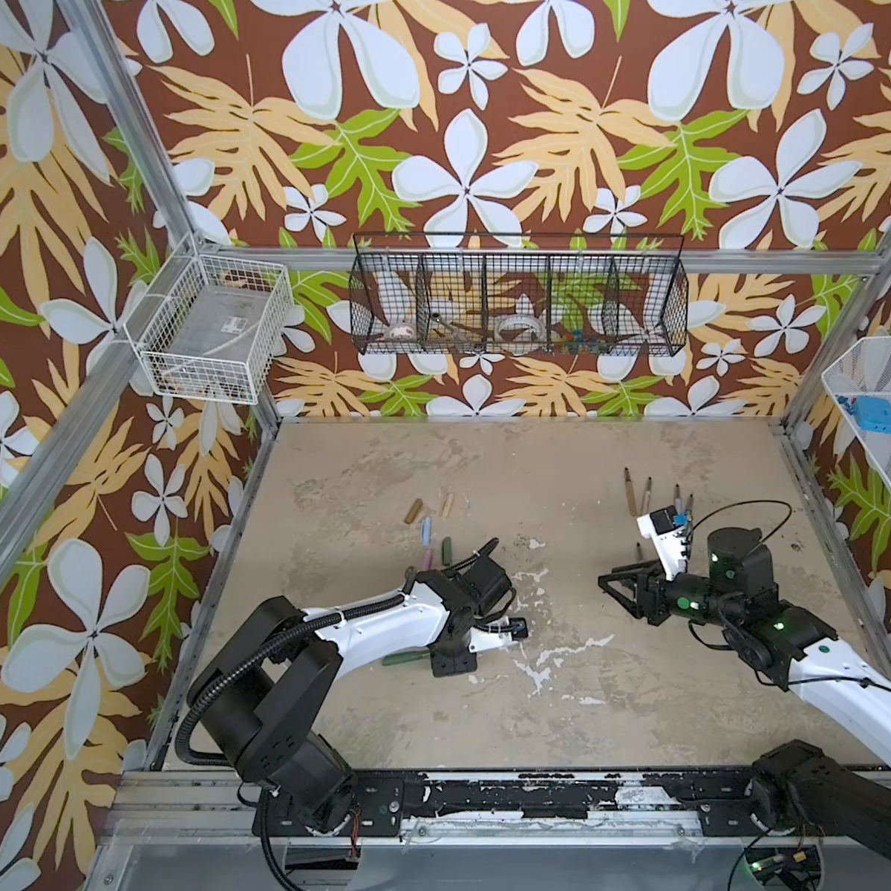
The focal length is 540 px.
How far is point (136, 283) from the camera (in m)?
0.808
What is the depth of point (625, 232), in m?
0.926
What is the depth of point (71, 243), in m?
0.683
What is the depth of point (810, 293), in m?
1.020
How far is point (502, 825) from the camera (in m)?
0.743
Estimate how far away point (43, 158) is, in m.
0.646
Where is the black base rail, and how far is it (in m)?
(425, 802), 0.763 m
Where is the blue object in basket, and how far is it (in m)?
(872, 413), 0.871 m
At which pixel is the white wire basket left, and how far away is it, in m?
(215, 327), 0.873 m
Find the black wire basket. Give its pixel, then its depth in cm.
(519, 295), 100.8 cm
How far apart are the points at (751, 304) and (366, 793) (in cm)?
105.8
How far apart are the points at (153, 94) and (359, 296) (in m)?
0.384
